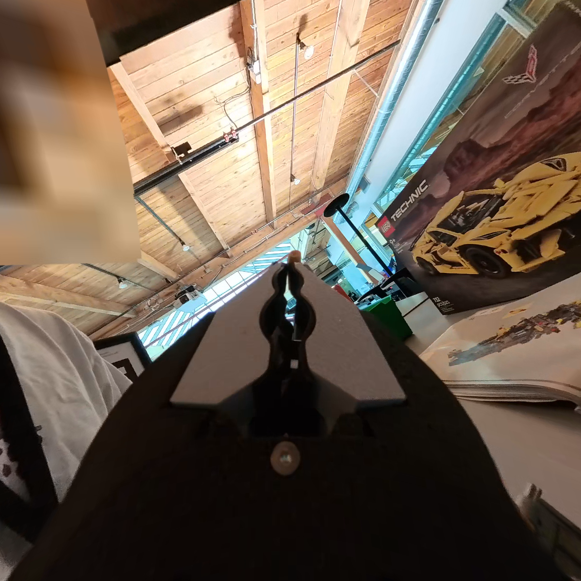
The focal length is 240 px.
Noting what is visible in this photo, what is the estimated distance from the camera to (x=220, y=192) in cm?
396.9

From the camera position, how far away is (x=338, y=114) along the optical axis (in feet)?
11.904

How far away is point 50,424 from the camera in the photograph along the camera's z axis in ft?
0.659

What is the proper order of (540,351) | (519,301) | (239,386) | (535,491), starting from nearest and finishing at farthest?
(239,386)
(535,491)
(540,351)
(519,301)

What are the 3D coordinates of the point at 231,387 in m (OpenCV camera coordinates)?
(-0.016, 0.027, 0.067)

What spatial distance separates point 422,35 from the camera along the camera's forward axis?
8.546 feet

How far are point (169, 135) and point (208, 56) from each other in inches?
33.85

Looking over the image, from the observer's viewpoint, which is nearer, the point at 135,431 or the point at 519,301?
the point at 135,431

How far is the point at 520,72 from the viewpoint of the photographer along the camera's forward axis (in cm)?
25.8

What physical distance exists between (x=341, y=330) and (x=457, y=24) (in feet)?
15.222

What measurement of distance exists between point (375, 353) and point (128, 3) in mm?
2269

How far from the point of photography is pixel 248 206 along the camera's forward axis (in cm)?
482.0

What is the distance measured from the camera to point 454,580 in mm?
36

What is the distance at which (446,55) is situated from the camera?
10.281 feet

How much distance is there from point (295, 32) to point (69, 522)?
3.757 meters

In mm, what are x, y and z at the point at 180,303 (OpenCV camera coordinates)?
(-2184, 267, 4827)

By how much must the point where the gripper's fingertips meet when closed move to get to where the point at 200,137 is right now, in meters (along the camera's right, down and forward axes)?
(-1.088, -1.845, 2.806)

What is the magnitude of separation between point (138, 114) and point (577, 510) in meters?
3.350

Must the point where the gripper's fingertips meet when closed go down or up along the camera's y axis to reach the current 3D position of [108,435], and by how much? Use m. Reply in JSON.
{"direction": "down", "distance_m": 0.049}

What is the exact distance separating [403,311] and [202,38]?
2877mm

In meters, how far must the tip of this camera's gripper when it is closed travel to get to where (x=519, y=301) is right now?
0.388

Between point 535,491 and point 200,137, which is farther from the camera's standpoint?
point 200,137

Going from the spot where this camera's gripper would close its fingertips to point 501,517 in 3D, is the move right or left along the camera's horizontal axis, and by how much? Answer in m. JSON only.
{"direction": "right", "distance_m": 0.040}

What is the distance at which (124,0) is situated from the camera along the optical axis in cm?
134.6

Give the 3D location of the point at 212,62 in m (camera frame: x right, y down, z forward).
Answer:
(-0.755, -2.203, 2.352)

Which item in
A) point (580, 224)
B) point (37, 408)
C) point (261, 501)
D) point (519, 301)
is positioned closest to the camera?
point (261, 501)
